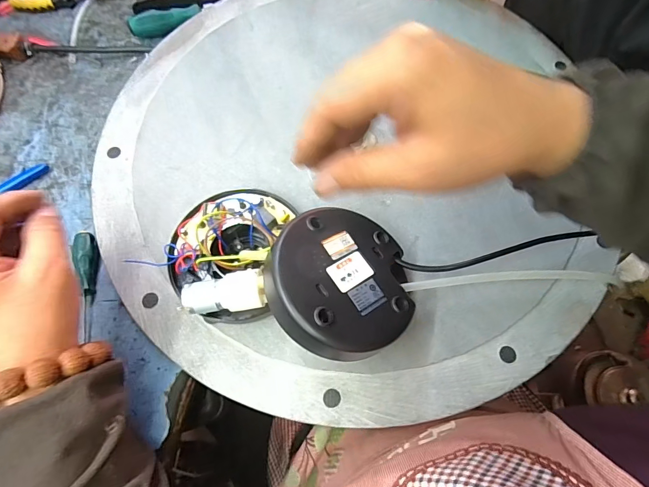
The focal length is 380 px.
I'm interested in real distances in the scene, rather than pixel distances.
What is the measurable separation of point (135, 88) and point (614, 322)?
1411 millimetres

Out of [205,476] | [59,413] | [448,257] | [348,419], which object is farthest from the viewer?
[205,476]

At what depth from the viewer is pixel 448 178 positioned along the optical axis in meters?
0.18

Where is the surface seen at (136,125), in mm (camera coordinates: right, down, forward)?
(-230, -146, 476)

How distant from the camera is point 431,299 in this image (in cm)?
37.3

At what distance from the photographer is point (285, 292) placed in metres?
0.30

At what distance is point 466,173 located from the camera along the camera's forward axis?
0.18 m

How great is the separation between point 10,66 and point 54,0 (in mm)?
123

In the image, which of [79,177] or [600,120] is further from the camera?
[79,177]

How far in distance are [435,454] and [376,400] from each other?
95 millimetres

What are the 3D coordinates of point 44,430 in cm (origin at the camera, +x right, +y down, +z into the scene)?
(-18.1, 12.2, 26.0)

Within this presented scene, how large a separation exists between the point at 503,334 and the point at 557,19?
38.9 cm

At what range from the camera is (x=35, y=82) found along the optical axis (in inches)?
21.68

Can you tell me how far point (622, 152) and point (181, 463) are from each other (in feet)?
4.04

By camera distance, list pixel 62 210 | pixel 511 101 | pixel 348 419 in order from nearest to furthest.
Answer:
1. pixel 511 101
2. pixel 348 419
3. pixel 62 210

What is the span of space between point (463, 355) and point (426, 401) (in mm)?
56

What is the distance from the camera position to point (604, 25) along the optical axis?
1.162 feet

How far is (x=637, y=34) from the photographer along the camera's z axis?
0.32 m

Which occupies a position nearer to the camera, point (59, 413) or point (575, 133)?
point (575, 133)

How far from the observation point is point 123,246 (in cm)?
41.9

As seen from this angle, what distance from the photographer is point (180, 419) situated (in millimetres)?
380

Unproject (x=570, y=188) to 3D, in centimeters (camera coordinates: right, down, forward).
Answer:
(13.2, -2.9, 19.2)

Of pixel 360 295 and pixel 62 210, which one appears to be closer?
pixel 360 295
